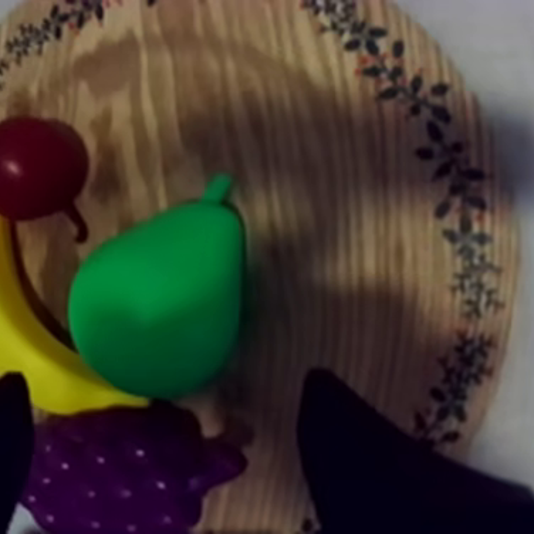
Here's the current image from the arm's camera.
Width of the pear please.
2.8 inches
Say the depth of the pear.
7.5 inches
